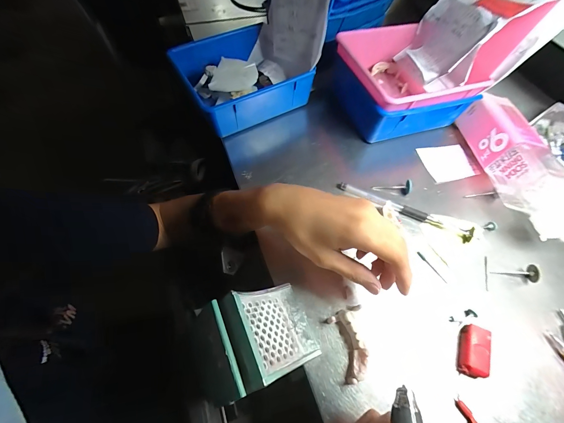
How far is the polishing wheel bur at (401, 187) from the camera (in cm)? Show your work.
Edge pixels: (371, 189), (412, 180)
Actual size: about 5.4 cm
Apparent size = sqrt((412 - 371)^2 + (189 - 180)^2) = 42 px
Focal length: about 270 px
Depth = focal length * actual size / apparent size = 270 * 5.4 / 42 = 34.7 cm
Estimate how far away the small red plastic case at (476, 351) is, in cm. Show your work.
Edge pixels: (476, 325), (472, 377)
Actual size: about 5.1 cm
Apparent size = sqrt((476 - 472)^2 + (377 - 325)^2) = 52 px
Depth = focal length * actual size / apparent size = 270 * 5.1 / 52 = 26.5 cm
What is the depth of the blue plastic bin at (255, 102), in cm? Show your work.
Edge pixels: (206, 113), (314, 68)
Actual size: about 17.9 cm
Apparent size = sqrt((314 - 206)^2 + (113 - 68)^2) = 117 px
Depth = focal length * actual size / apparent size = 270 * 17.9 / 117 = 41.3 cm
